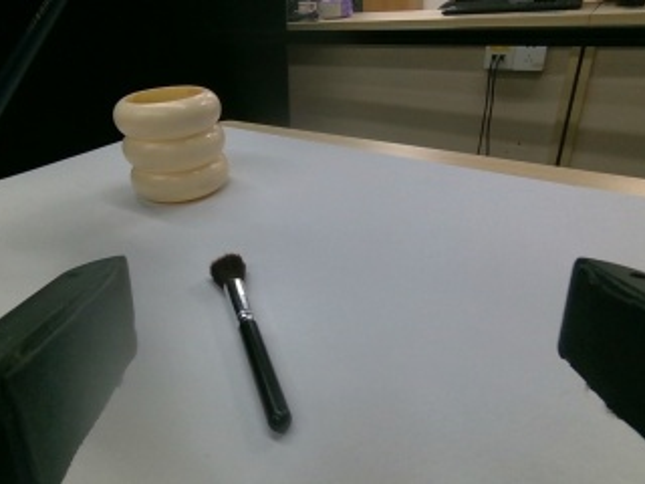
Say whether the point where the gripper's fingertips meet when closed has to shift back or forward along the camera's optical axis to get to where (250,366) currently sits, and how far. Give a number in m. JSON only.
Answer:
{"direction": "forward", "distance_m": 0.122}

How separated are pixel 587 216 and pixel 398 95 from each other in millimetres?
1305

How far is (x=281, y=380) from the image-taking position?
9.16 inches

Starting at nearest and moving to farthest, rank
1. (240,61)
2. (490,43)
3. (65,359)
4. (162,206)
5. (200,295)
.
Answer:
1. (65,359)
2. (200,295)
3. (162,206)
4. (490,43)
5. (240,61)

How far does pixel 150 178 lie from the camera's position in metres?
0.421

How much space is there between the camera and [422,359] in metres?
0.241

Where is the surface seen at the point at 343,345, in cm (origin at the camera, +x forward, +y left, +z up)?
(25.2, -1.2, -6.0)

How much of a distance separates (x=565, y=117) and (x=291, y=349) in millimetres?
1417

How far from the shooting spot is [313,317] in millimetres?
276

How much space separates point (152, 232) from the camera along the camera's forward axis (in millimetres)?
385

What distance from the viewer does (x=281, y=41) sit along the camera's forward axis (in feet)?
4.672

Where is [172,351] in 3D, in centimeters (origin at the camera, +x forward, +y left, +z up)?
(25.4, 8.9, -6.5)

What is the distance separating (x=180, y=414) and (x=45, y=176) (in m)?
0.455

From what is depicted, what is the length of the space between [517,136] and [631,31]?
1.817 ft

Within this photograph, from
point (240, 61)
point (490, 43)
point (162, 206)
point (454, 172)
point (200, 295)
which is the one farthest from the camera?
point (240, 61)

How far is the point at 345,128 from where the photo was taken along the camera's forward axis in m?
1.743

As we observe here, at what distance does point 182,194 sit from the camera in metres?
0.425

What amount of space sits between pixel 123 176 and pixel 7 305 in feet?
0.815

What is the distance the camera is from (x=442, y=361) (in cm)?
23.8

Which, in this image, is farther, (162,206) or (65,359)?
(162,206)

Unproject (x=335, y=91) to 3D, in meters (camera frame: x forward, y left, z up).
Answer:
(1.694, -0.049, 0.581)

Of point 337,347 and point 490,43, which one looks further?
point 490,43

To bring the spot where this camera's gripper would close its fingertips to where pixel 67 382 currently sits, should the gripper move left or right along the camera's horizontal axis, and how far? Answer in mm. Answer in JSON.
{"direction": "left", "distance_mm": 43}

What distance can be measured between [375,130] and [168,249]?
142.9 cm

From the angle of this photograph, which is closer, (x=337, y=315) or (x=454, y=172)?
(x=337, y=315)

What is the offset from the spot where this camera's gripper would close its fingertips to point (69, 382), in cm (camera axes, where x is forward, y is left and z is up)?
(-4.8, 4.3, -1.5)

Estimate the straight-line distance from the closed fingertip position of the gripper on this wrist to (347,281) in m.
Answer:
0.196
